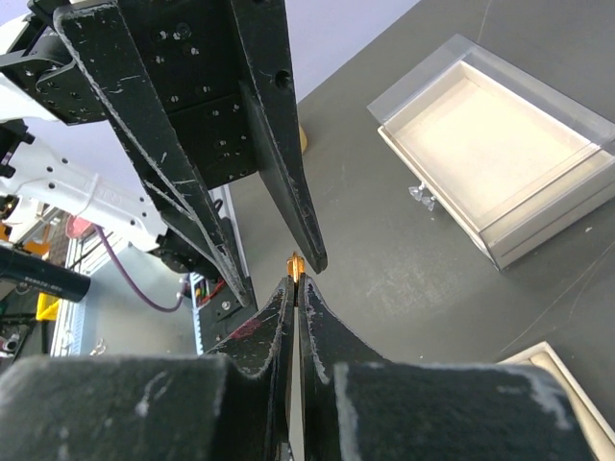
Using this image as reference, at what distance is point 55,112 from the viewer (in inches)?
10.53

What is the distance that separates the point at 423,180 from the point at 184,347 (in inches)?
18.30

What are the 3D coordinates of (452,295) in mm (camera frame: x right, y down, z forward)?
(162, 69, 419)

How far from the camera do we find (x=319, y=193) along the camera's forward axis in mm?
611

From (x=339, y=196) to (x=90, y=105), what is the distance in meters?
0.385

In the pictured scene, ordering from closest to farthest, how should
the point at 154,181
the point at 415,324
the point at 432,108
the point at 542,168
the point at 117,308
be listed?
the point at 154,181 < the point at 542,168 < the point at 415,324 < the point at 432,108 < the point at 117,308

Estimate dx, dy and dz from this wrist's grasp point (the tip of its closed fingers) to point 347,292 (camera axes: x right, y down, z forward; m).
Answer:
(0.057, 0.058, 0.351)

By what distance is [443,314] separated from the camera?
41.5cm

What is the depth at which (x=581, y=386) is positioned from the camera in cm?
32.1

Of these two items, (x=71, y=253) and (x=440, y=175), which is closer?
(x=440, y=175)

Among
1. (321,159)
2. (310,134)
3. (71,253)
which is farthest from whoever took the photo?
(71,253)

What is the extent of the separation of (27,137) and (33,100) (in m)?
0.200

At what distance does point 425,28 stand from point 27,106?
60.1 centimetres

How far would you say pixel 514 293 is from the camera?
38.3 centimetres

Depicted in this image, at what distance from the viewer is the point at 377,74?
2.152ft

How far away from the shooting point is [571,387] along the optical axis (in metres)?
0.311

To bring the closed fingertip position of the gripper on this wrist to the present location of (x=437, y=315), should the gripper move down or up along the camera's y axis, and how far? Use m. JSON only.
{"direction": "down", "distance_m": 0.071}

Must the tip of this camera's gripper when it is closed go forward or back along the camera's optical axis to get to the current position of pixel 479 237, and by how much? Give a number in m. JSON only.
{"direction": "forward", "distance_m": 0.196}

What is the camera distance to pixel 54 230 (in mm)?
1445

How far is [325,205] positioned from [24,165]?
0.388 metres

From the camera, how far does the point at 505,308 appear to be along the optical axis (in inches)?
15.01

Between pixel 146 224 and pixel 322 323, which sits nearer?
pixel 322 323

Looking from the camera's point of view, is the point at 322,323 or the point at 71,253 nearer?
the point at 322,323

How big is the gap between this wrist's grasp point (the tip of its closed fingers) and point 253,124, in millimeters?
75

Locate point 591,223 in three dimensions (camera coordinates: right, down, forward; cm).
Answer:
(28.3, -1.0, 37.1)

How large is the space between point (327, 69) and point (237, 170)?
65.1cm

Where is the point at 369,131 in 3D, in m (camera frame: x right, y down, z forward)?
(0.100, -0.166, 0.607)
